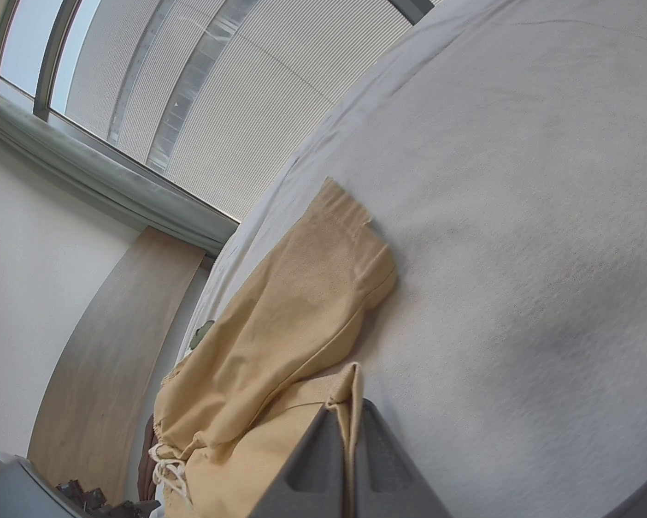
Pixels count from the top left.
From the camera's viewpoint, is point column 481, row 408 closer in than point column 408, row 261?
A) Yes
B) No

A

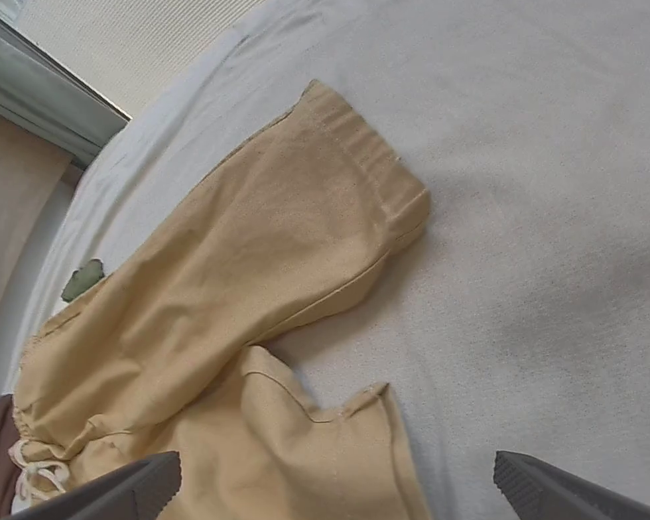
From the camera's viewpoint, is point column 105, row 373 closer in than point column 99, row 259?
A) No
B) Yes

B

